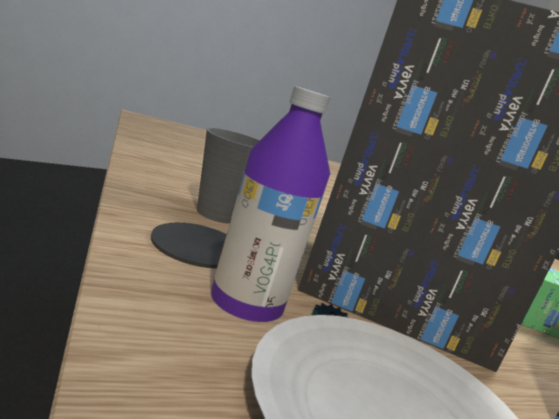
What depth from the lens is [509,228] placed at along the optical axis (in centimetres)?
38.3

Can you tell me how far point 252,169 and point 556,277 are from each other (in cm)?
43.2

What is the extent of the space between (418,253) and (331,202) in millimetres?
92

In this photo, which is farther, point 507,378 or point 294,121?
point 507,378

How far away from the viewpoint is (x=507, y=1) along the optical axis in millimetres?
351

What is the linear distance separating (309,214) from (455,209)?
0.14m

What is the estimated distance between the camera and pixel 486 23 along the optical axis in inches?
14.09

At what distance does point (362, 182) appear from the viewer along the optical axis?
411 mm

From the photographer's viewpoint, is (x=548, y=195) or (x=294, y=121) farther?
(x=548, y=195)

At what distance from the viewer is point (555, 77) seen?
1.155ft

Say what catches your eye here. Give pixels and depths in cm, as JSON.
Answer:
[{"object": "cup", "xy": [222, 172], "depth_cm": 54.3}, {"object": "bottle", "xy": [274, 213], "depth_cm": 34.3}]

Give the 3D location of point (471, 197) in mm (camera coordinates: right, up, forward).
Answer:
(166, 10, 387)

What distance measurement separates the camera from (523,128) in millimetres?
365

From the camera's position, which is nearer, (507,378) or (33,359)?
(507,378)

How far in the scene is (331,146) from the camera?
358.1 cm

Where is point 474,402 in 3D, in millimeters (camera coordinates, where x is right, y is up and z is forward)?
(145, -143, 332)

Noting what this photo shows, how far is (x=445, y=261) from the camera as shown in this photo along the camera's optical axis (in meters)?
0.40

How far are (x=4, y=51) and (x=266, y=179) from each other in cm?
233.1
